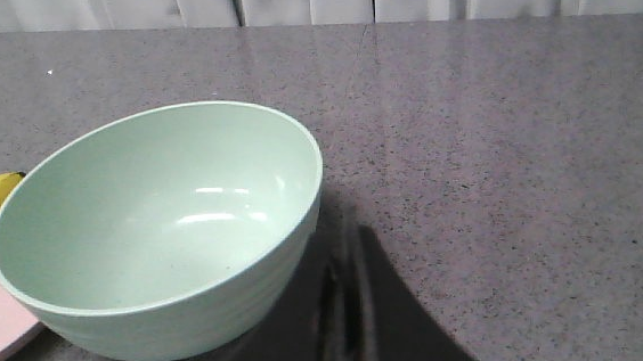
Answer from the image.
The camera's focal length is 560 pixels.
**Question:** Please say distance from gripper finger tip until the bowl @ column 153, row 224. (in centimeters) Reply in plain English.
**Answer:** The bowl @ column 153, row 224 sits 35 cm from the gripper's fingertips.

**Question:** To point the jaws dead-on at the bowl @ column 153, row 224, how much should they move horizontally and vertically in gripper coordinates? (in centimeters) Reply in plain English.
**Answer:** The alignment correction needed for the bowl @ column 153, row 224 in the gripper frame is 14 cm to the left and 15 cm down.

